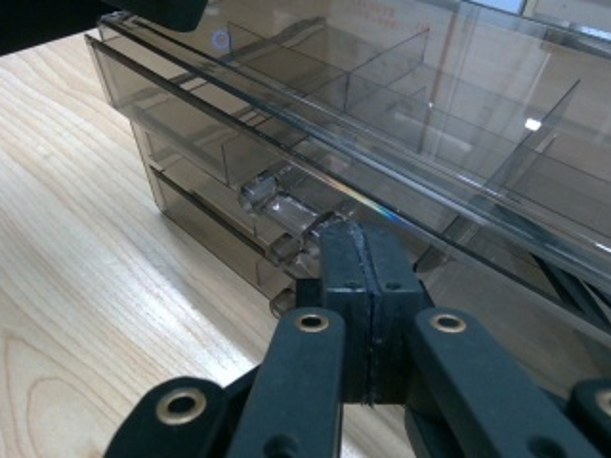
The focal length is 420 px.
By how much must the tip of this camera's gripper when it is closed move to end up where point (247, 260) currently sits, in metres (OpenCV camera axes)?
(-0.039, 0.008, 0.080)

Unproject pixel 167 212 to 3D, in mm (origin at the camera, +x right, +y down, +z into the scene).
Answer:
(-76, -9, 231)

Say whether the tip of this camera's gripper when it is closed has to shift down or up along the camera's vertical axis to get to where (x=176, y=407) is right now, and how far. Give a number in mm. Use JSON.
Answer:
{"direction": "down", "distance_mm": 18}

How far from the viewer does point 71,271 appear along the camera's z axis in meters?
0.21

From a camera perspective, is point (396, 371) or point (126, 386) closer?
point (396, 371)

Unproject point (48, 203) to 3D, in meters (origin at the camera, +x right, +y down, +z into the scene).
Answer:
(-0.148, -0.015, 0.243)

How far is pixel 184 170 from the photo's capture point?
0.19 meters

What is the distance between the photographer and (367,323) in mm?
78

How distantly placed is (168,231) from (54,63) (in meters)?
0.24

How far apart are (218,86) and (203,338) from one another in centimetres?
11.3

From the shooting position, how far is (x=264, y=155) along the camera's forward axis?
0.11m

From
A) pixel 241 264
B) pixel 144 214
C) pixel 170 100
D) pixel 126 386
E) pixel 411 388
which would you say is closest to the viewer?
pixel 411 388

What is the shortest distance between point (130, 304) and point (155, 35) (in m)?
0.12

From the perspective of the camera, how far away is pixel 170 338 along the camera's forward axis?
18.5 cm

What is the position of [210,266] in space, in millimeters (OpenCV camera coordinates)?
(-48, 19, 212)

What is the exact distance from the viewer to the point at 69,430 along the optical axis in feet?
0.52

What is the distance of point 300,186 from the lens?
4.17 inches

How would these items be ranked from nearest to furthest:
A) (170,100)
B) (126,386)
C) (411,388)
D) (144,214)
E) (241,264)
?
(411,388)
(170,100)
(126,386)
(241,264)
(144,214)

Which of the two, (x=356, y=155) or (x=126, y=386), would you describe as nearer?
(x=356, y=155)

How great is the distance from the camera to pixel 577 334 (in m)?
0.07

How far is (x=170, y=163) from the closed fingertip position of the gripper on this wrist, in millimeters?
114

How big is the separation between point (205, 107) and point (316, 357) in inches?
3.42

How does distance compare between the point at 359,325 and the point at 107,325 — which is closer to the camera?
the point at 359,325

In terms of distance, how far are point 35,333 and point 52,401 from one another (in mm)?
36

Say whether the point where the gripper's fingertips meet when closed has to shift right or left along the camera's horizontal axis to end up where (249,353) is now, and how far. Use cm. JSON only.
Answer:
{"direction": "left", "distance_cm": 3.6}

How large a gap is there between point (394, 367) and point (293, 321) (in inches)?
0.88

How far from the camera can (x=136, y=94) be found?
0.547 feet
